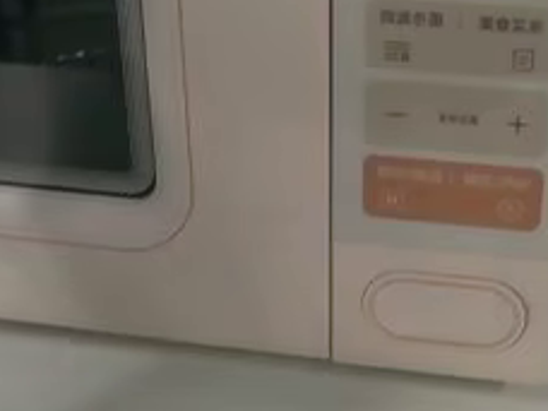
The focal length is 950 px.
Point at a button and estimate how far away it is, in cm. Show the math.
Pixel: (429, 308)
Endpoints: (363, 303), (524, 315)
Size in pixels = sqrt((524 - 363)^2 + (315 - 303)^2) = 161 px
Actual size: about 5.6 cm
Depth = focal length * actual size / size in pixels = 950 * 5.6 / 161 = 33.0 cm
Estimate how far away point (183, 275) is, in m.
0.342
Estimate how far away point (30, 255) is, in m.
0.351
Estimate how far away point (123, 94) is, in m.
0.321
